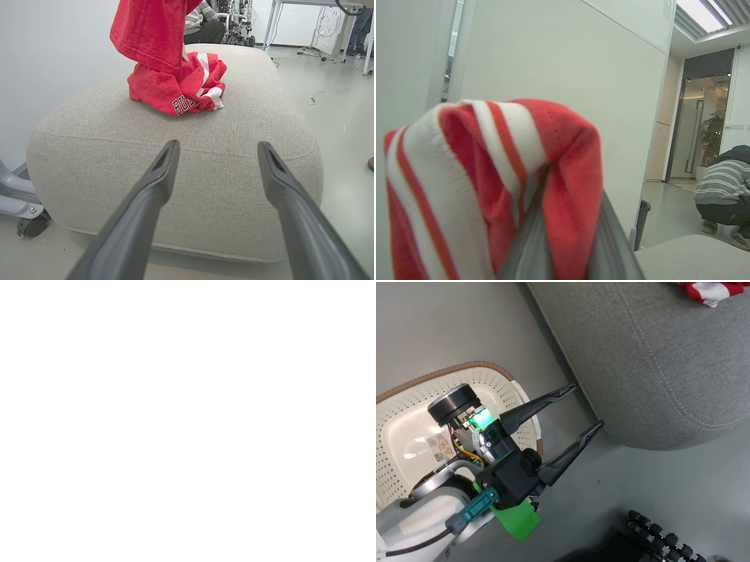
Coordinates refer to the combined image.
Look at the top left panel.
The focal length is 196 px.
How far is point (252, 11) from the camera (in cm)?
310.8
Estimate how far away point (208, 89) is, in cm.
34.5
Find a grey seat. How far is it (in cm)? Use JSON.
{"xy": [216, 190], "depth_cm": 28.9}
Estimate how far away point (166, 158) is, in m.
0.09
